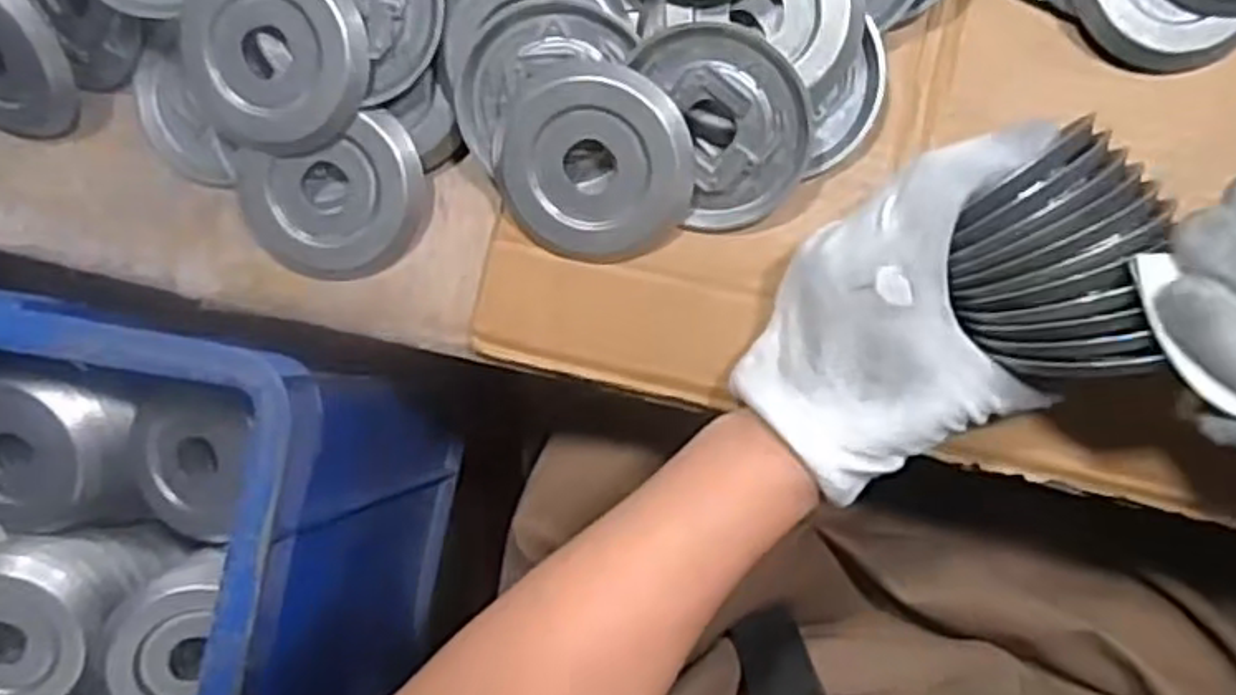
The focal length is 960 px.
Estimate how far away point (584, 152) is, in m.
0.402
